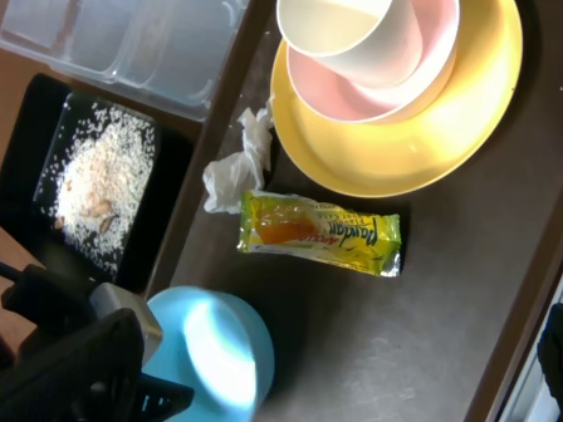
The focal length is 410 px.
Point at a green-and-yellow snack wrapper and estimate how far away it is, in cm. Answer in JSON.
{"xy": [297, 226], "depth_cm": 31.2}
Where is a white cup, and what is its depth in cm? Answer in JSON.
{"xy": [344, 9], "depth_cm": 23.1}
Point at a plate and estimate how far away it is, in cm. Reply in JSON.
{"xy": [372, 160], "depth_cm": 29.6}
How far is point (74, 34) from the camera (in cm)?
51.9
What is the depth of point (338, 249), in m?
0.295
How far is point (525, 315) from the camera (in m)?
0.237
